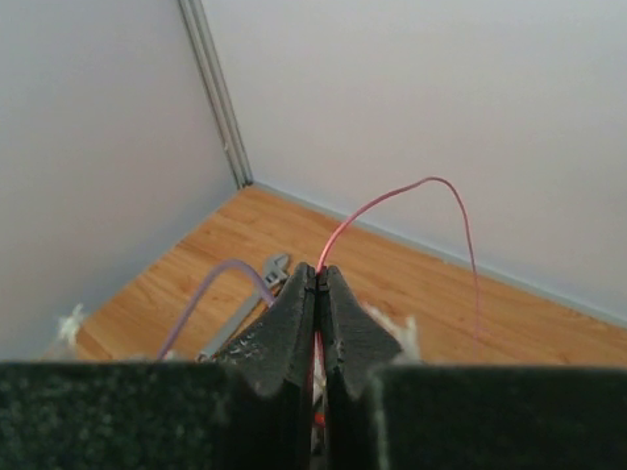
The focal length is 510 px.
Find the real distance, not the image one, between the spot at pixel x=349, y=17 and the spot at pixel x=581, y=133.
about 349 mm
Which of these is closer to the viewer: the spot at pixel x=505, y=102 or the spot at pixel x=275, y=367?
the spot at pixel x=275, y=367
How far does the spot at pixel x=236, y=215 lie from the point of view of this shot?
about 1062 mm
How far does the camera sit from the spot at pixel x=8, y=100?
about 745 mm
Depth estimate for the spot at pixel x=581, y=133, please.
about 606 mm
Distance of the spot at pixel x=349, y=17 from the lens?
about 716 mm
